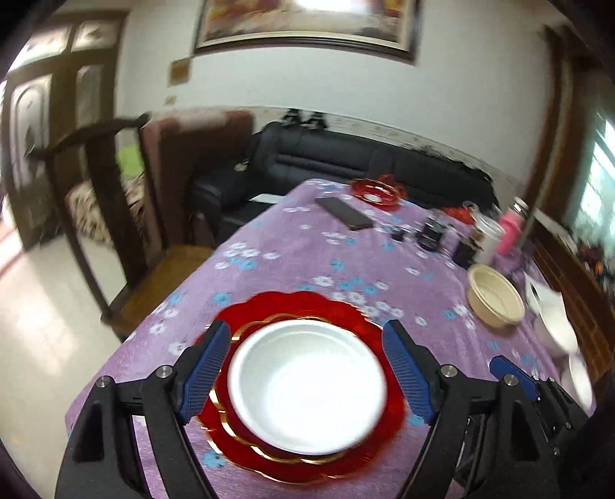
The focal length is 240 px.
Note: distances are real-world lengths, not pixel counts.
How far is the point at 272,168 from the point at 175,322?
1.462 metres

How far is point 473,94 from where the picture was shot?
1.095 meters

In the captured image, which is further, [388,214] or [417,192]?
[417,192]

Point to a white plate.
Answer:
(308, 384)

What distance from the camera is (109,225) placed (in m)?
0.486

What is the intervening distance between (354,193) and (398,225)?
17.4 cm

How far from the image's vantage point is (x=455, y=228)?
0.622 metres

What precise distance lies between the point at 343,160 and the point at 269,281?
132.6 cm

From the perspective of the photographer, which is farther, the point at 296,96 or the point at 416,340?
the point at 296,96

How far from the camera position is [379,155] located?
139.6cm

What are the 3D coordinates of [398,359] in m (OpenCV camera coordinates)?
(0.040, 0.044, 0.092)

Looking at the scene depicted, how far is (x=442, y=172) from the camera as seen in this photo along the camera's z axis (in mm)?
1324

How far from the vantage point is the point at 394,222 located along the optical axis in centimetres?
58.2

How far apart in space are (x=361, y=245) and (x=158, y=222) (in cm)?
70.5

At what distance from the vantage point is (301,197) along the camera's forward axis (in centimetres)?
60.8

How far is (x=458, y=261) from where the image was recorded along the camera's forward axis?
46.8 centimetres

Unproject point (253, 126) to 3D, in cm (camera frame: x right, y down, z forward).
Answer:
(-43.9, -108.9, 169.5)

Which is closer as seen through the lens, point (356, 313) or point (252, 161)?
point (356, 313)
